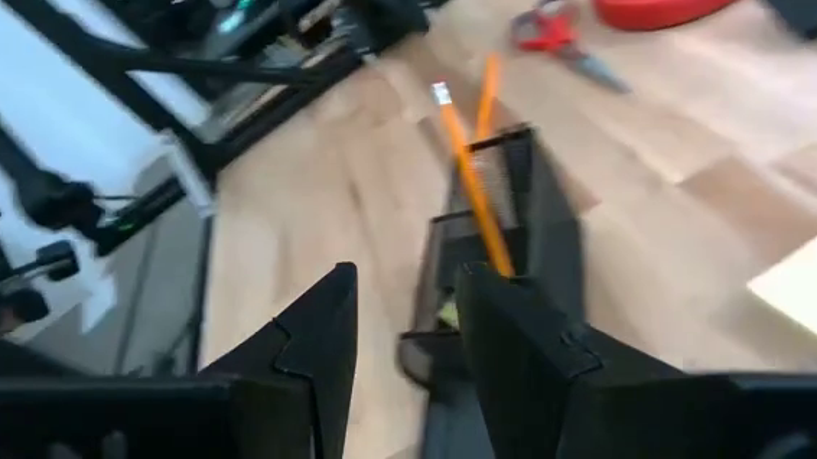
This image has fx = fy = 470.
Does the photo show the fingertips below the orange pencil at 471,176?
Yes
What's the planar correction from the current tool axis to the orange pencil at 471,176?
5.4 cm right, 3.4 cm down
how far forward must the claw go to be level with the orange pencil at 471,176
About 18.6 cm
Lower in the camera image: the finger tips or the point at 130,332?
The point at 130,332
